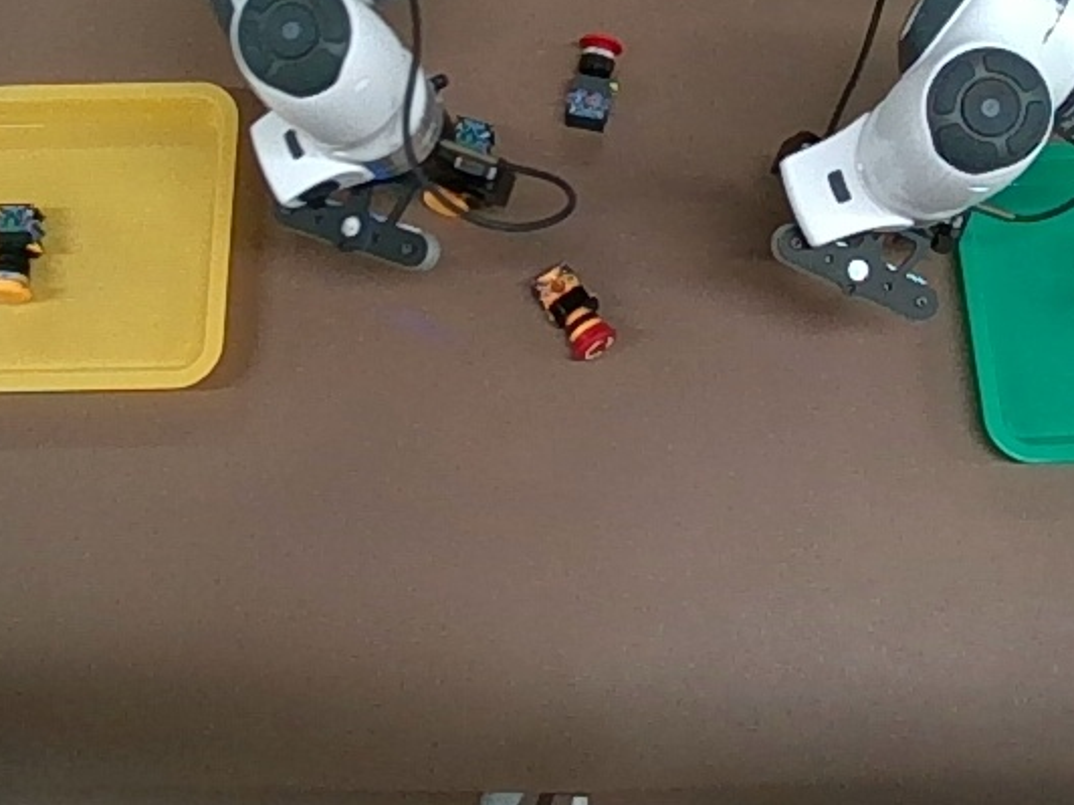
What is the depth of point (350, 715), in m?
0.98
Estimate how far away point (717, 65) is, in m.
1.16
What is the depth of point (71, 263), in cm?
109.5
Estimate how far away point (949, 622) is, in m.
1.00
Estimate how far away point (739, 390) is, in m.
1.06
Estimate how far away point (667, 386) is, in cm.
106.4
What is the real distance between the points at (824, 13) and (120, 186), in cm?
63.0
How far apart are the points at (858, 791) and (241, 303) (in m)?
0.61
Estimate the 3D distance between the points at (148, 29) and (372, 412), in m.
0.40
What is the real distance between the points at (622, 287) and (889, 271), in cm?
26.5
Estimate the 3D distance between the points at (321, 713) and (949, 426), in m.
0.54
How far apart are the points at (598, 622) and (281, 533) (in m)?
0.26
